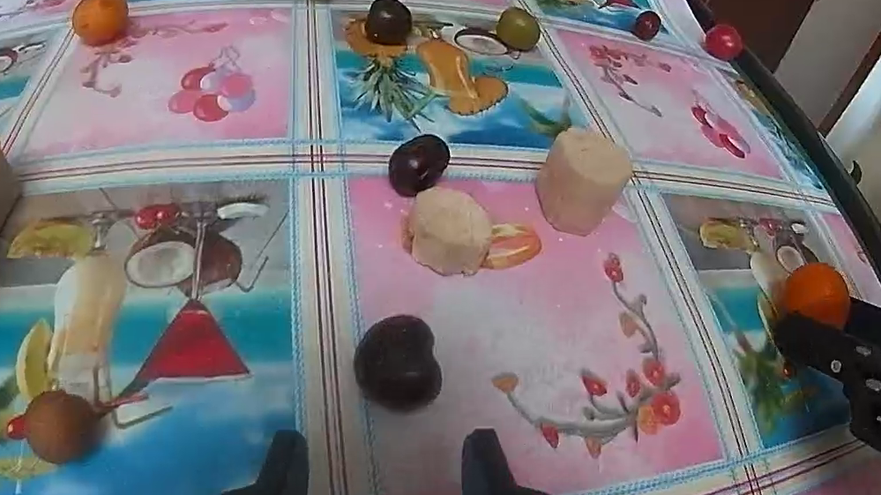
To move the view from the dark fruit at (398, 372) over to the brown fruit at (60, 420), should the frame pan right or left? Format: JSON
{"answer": "left"}

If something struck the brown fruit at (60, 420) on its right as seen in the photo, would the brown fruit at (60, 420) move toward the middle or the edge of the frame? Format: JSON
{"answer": "the edge"}

